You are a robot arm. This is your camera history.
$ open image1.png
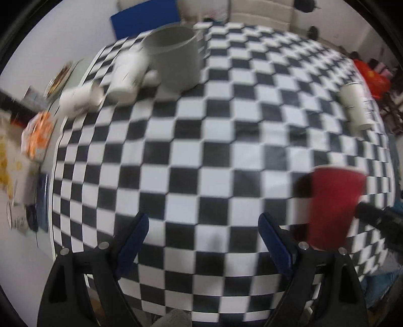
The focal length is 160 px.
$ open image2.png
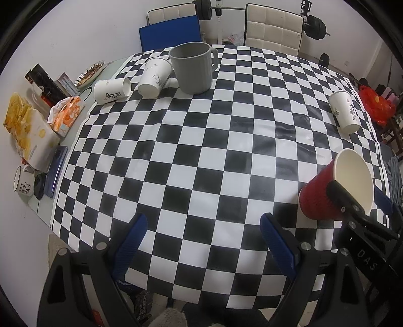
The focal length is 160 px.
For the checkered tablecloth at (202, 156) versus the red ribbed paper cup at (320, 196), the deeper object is the checkered tablecloth.
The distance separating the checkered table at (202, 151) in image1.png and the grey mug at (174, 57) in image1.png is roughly 15 centimetres.
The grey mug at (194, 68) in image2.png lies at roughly 26 centimetres from the camera.
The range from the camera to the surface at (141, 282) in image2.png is 20 centimetres.
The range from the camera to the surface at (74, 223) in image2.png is 25 centimetres.
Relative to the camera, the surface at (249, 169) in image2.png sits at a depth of 25 centimetres.
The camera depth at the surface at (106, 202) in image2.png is 26 centimetres.
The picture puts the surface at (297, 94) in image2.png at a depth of 30 centimetres.
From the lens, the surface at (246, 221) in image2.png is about 23 centimetres away.
